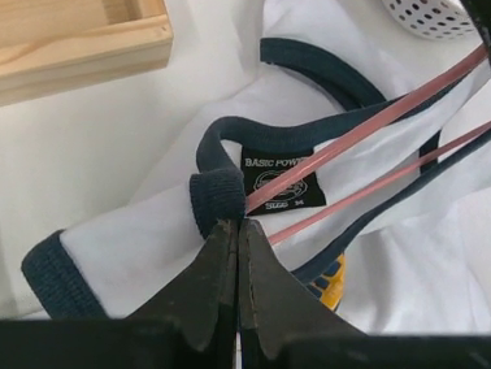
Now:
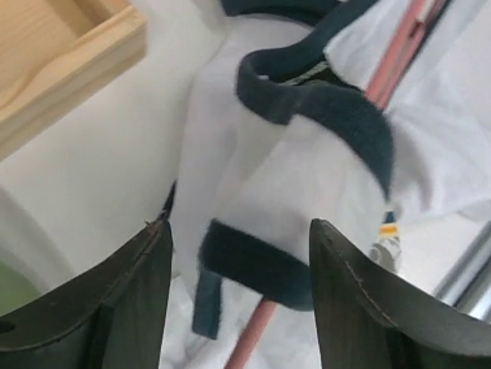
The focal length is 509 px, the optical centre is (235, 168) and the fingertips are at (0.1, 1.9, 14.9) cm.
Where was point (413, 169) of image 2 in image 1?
[377, 291]
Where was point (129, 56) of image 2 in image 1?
[146, 62]
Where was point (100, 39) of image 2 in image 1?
[121, 36]
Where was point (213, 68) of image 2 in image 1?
[222, 108]
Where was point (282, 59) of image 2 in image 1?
[265, 136]
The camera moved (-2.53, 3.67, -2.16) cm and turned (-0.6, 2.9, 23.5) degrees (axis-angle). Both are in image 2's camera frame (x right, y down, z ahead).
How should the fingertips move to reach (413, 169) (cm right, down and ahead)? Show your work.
Match in image 1: (377, 291)
Lens distortion: small
Without the rotation = (377, 291) rotated by (0.6, -2.9, -23.5) degrees = (385, 223)
Parallax in y = 223 - 169 = 54 px
Pixels from centre = 223 - 168 = 55 px
Depth = (focal length * move down - pixels from centre * move ahead) / parallax = (509 * 3.67 - 55 * (-2.16)) / 54 = (1868.03 - (-118.8)) / 54 = 1986.83 / 54 = 36.8 cm
Right of the camera = (x - centre x) * depth / focal length = (413 - 235) * 36.8 / 509 = 12.9 cm
Down from the camera = (y - centre y) * depth / focal length = (169 - 168) * 36.8 / 509 = 0.1 cm
From the fingertips = (right, down, depth) - fingertips = (12.9, 0.1, 36.8) - (0.1, 1.9, 14.9) = (12.8, -1.8, 21.9) cm
Between the fingers? no
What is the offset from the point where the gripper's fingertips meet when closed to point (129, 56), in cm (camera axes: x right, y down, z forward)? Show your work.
Match in image 1: (146, 62)
Lens distortion: small
Without the rotation = (146, 62) rotated by (0.6, -2.9, -23.5) degrees = (83, 105)
Parallax in y = 105 - 56 = 49 px
Pixels from centre = 105 - 168 = -63 px
Depth = (focal length * move down - pixels from centre * move ahead) / parallax = (509 * 3.67 - (-63) * (-2.16)) / 49 = (1868.03 - 136.08) / 49 = 1731.95 / 49 = 35.3 cm
Right of the camera = (x - centre x) * depth / focal length = (129 - 235) * 35.3 / 509 = -7.4 cm
Down from the camera = (y - centre y) * depth / focal length = (56 - 168) * 35.3 / 509 = -7.8 cm
From the fingertips = (right, down, depth) - fingertips = (-7.4, -7.8, 35.3) - (0.1, 1.9, 14.9) = (-7.5, -9.7, 20.4) cm
Between the fingers? no
